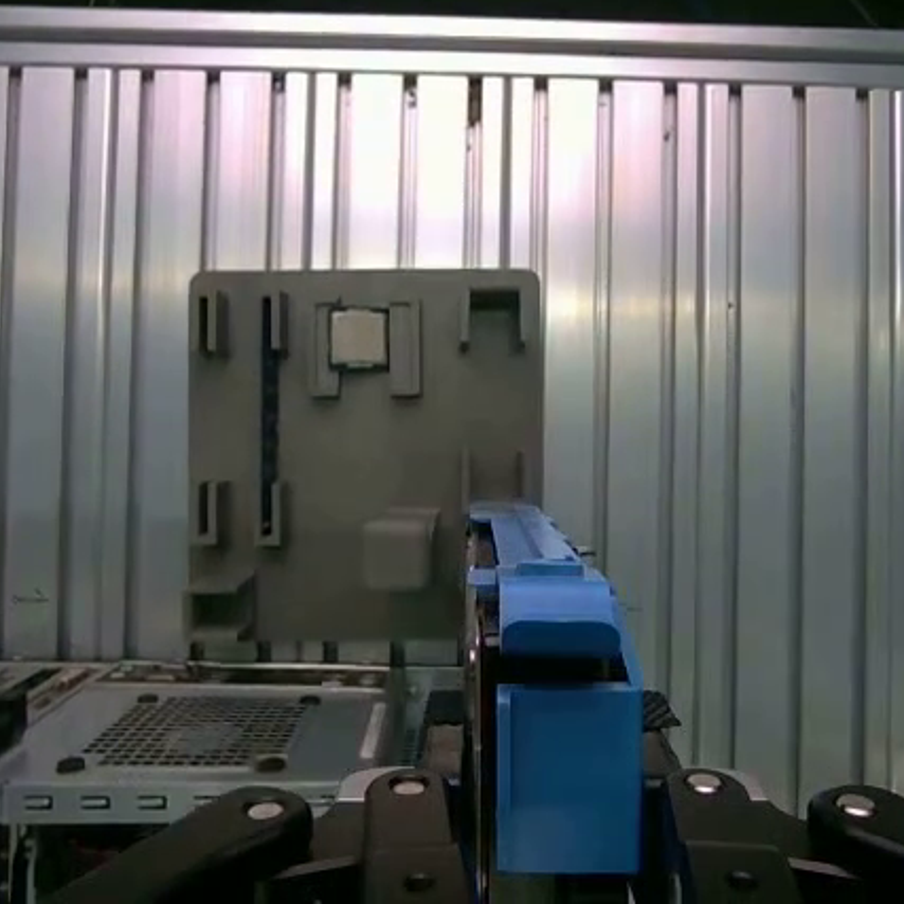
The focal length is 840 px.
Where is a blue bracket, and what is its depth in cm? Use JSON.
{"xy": [568, 735], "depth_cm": 11.7}
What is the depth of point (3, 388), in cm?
50.3
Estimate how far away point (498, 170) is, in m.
0.513
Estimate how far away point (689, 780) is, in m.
0.115
